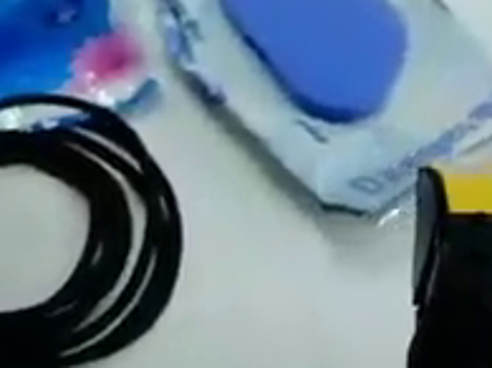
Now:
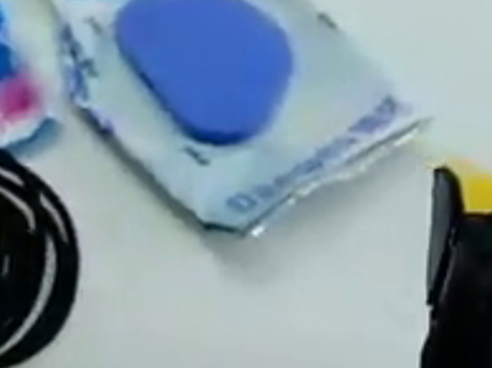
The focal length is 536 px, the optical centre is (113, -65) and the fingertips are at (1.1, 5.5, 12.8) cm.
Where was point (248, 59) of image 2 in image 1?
[360, 34]
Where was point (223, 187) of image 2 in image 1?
[344, 167]
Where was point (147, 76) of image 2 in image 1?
[255, 44]
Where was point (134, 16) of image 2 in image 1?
out of view
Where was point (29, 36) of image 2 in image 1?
out of view
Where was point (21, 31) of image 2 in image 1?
out of view
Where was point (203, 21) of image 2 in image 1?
out of view
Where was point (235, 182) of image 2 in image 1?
[357, 163]
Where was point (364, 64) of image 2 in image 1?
[478, 49]
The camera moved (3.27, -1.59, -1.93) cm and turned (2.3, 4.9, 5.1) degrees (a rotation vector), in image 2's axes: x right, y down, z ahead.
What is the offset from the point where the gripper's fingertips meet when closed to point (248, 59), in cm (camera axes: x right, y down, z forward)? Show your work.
In image 1: (360, 34)
Lens distortion: too large to triangulate
Depth by eye: about 24.8 cm
Right of the camera: about 6.5 cm
Down from the camera: about 6.0 cm
From the fingertips = (right, down, depth) - fingertips = (6.5, 6.0, 24.8) - (1.1, 5.5, 12.8) = (5.4, 0.5, 12.0) cm
Between the fingers? no
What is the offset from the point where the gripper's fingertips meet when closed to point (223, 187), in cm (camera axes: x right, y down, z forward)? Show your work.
In image 1: (344, 167)
Lens distortion: too large to triangulate
Depth by eye: about 19.2 cm
Right of the camera: about 4.4 cm
Down from the camera: about 10.0 cm
From the fingertips = (right, down, depth) - fingertips = (4.4, 10.0, 19.2) - (1.1, 5.5, 12.8) = (3.3, 4.5, 6.4) cm
Between the fingers? no
